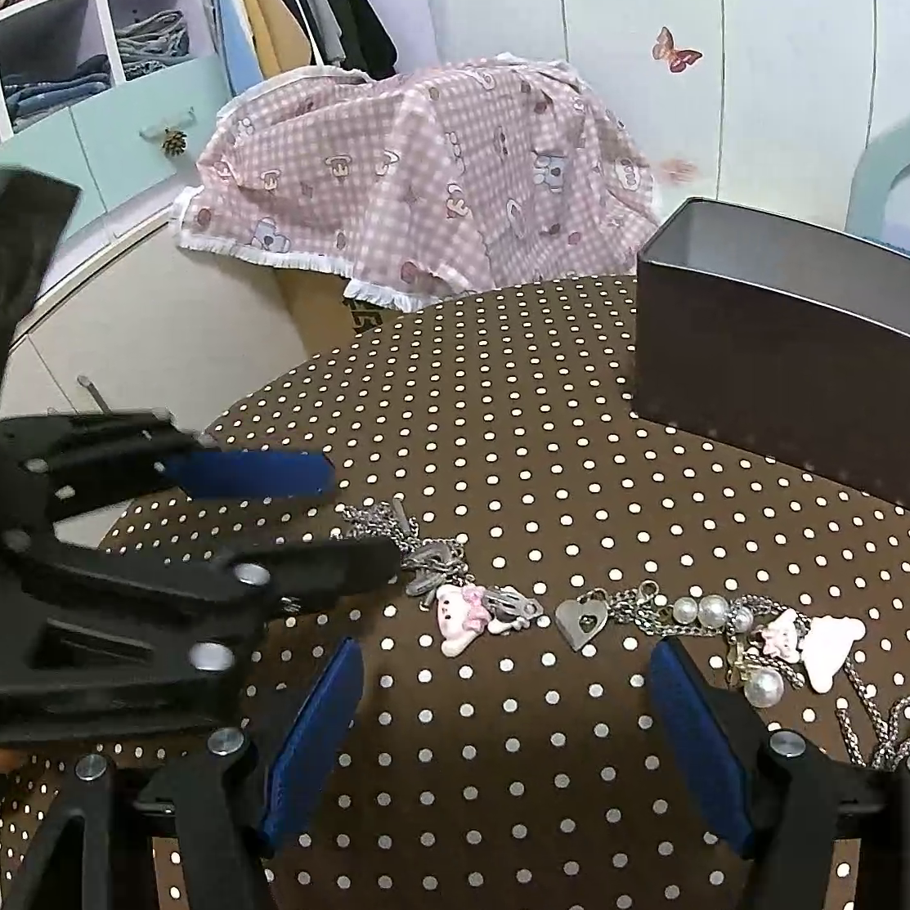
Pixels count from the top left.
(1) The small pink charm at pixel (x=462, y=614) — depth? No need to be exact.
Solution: 15 cm
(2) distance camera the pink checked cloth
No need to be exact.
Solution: 59 cm
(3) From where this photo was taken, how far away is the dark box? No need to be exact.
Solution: 13 cm
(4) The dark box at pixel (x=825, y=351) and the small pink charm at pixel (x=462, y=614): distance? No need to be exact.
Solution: 14 cm
